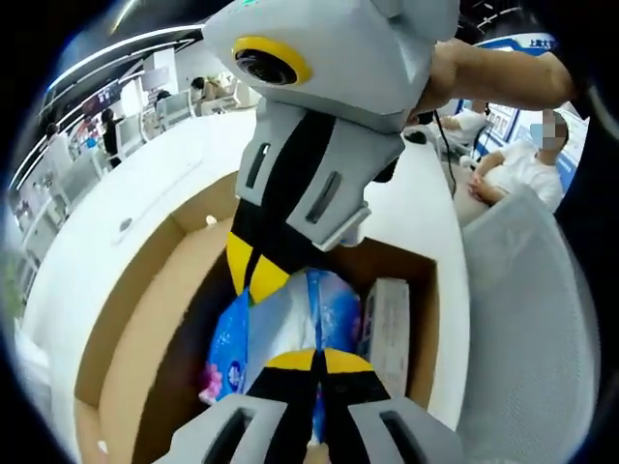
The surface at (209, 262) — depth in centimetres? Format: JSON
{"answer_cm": 12.9}

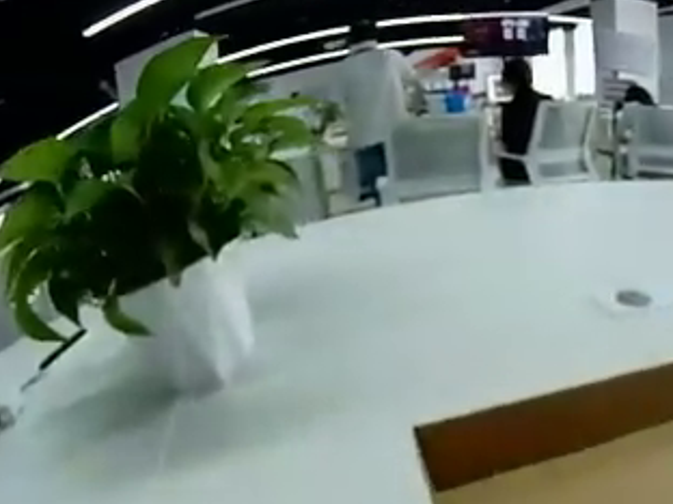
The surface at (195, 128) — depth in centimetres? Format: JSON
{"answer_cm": 43.0}

